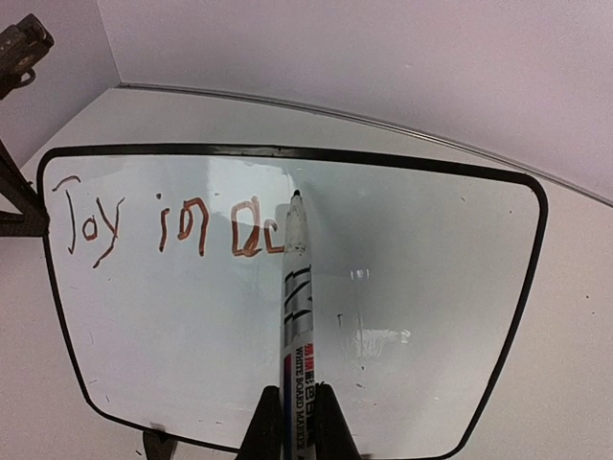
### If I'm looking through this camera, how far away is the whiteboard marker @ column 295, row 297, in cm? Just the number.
10.2

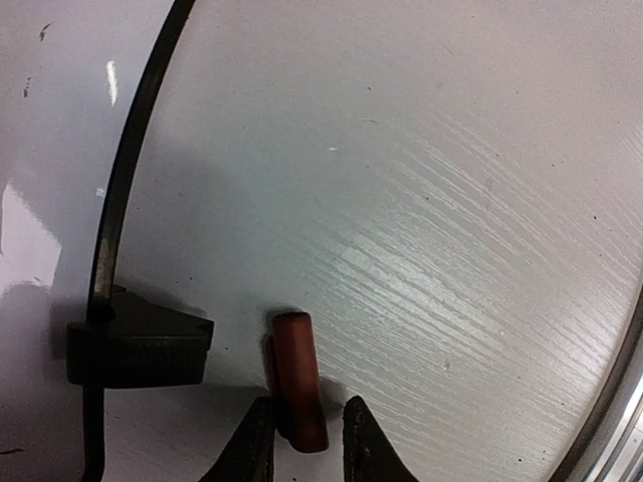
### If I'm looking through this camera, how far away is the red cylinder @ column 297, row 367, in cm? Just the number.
9.0

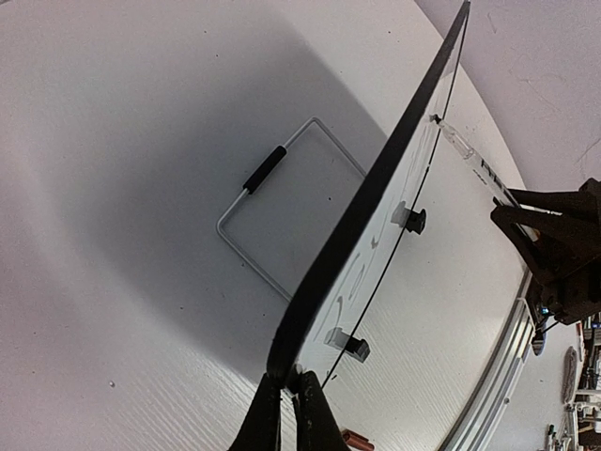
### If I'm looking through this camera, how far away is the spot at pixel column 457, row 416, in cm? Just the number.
33.3

